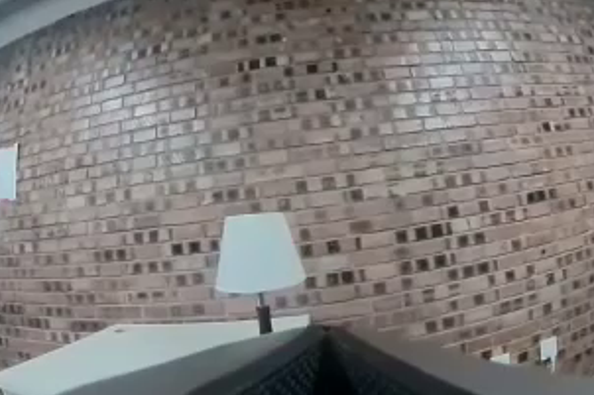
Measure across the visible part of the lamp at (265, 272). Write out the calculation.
True size: about 19.1 cm
Endpoints: (219, 266), (303, 277)
Size in pixels = sqrt((303 - 219)^2 + (277 - 266)^2) = 85 px
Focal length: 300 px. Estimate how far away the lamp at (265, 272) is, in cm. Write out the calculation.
Distance from the camera = focal length * true size / size in pixels = 300 * 19.1 / 85 = 67.4 cm
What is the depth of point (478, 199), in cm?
112.2
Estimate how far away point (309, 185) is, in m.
1.119
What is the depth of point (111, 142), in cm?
113.8
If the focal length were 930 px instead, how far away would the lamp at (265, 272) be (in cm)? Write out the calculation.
Distance from the camera = focal length * true size / size in pixels = 930 * 19.1 / 85 = 209.0 cm
